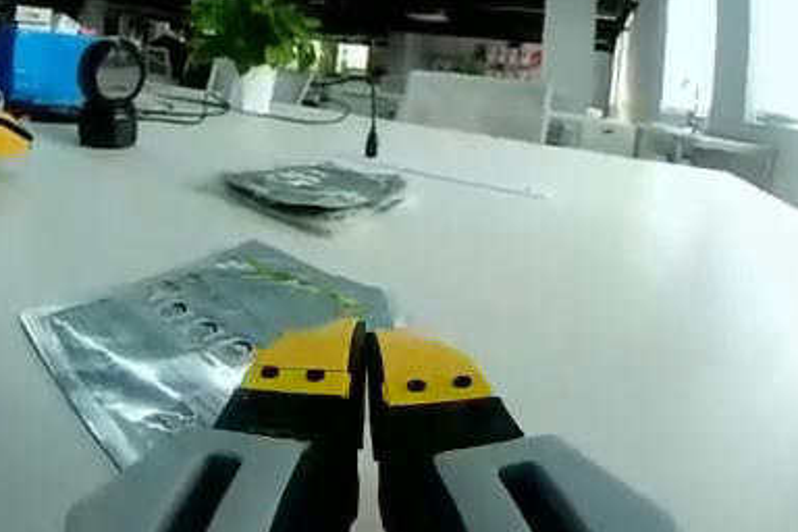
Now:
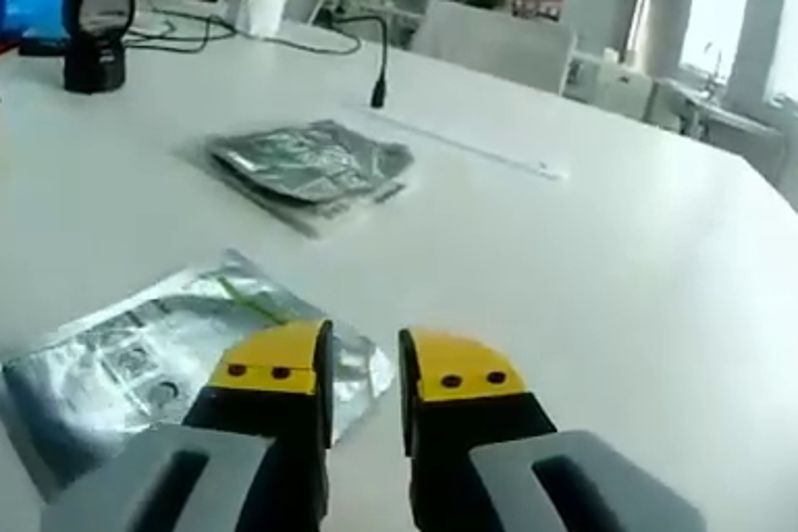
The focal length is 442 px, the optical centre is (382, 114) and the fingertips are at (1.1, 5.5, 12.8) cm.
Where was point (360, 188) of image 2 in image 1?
[363, 202]
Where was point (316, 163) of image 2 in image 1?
[322, 189]
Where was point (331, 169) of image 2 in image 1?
[335, 192]
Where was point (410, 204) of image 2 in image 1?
[408, 217]
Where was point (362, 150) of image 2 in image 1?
[360, 183]
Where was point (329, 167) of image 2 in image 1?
[333, 191]
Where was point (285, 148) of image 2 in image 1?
[292, 180]
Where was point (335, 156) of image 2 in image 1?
[337, 186]
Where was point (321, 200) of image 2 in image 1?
[331, 208]
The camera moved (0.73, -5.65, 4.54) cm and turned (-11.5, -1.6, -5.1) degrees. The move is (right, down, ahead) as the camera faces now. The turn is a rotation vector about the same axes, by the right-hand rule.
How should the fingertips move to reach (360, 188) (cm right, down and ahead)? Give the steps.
Match in image 1: (363, 202)
Lens distortion: small
With the camera's turn undone = (363, 202) rotated by (11.5, 1.6, 5.1) degrees = (372, 111)
Disparity in y = 111 - 188 = -77 px
Pixels from centre = 111 - 114 = -3 px
Depth = (focal length · move down - pixels from centre · move ahead) / disparity = (442 · (-5.65) - (-3) · 4.54) / (-77) = (-2497.3 - (-13.62)) / (-77) = -2483.68 / (-77) = 32.3 cm
Right of the camera = (x - centre x) · depth / focal length = (360 - 382) · 32.3 / 442 = -1.6 cm
Down from the camera = (y - centre y) · depth / focal length = (188 - 114) · 32.3 / 442 = 5.4 cm
Offset = (right, down, depth) - fingertips = (-1.6, 5.4, 32.3) - (1.1, 5.5, 12.8) = (-2.7, -0.1, 19.5) cm
Between the fingers? no
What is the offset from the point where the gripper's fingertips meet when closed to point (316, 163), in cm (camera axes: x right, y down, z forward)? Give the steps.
Match in image 1: (322, 189)
Lens distortion: small
With the camera's turn undone = (322, 189) rotated by (11.5, 1.6, 5.1) degrees = (333, 95)
Disparity in y = 95 - 163 = -68 px
Pixels from centre = 95 - 114 = -19 px
Depth = (focal length · move down - pixels from centre · move ahead) / disparity = (442 · (-5.65) - (-19) · 4.54) / (-68) = (-2497.3 - (-86.26)) / (-68) = -2411.04 / (-68) = 35.5 cm
Right of the camera = (x - centre x) · depth / focal length = (316 - 382) · 35.5 / 442 = -5.3 cm
Down from the camera = (y - centre y) · depth / focal length = (163 - 114) · 35.5 / 442 = 3.9 cm
Offset = (right, down, depth) - fingertips = (-5.3, 3.9, 35.5) - (1.1, 5.5, 12.8) = (-6.4, -1.6, 22.7) cm
Between the fingers? no
